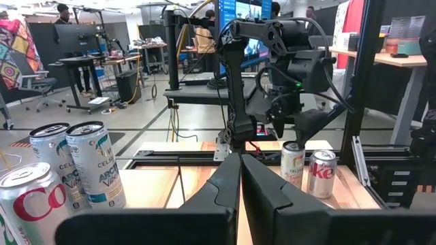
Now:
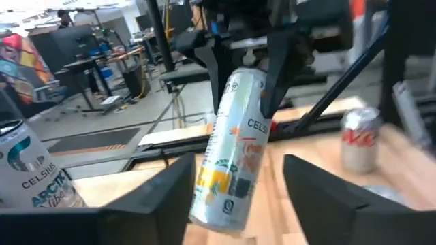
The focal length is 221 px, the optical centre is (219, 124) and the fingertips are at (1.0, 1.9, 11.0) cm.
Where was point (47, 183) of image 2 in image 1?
[110, 166]
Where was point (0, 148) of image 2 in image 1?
[94, 139]
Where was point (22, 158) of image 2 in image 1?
[102, 147]
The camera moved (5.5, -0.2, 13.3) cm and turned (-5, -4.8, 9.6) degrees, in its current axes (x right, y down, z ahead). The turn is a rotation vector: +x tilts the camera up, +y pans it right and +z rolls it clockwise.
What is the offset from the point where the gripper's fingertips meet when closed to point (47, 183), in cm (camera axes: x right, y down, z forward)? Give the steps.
Match in image 1: (110, 166)
Lens distortion: small
Without the rotation = (110, 166) rotated by (5, 4.8, -9.6) degrees = (140, 160)
Shift in x = 140 - 47 = 93 px
Pixels from centre = 140 - 219 = -79 px
Depth = (focal length * move right - pixels from centre * move ahead) / shift = (221 * 5.5 - (-79) * 13.3) / 93 = (1215.5 - (-1050.7)) / 93 = 2266.2 / 93 = 24.4 cm
Right of the camera ≈ -19.3 cm
Down from the camera ≈ 6.6 cm
Offset = (right, down, depth) - fingertips = (-19.3, 6.6, 24.4) - (1.0, 1.9, 11.0) = (-20.3, 4.7, 13.4) cm
Between the fingers? no
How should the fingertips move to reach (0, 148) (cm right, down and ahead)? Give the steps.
Match in image 1: (94, 139)
Lens distortion: small
Without the rotation = (94, 139) rotated by (5, 4.8, -9.6) degrees = (120, 138)
Shift in x = 120 - 0 = 120 px
Pixels from centre = 120 - 219 = -99 px
Depth = (focal length * move right - pixels from centre * move ahead) / shift = (221 * 5.5 - (-99) * 13.3) / 120 = (1215.5 - (-1316.7)) / 120 = 2532.2 / 120 = 21.1 cm
Right of the camera ≈ -21.2 cm
Down from the camera ≈ 2.4 cm
Offset = (right, down, depth) - fingertips = (-21.2, 2.4, 21.1) - (1.0, 1.9, 11.0) = (-22.2, 0.5, 10.1) cm
Between the fingers? no
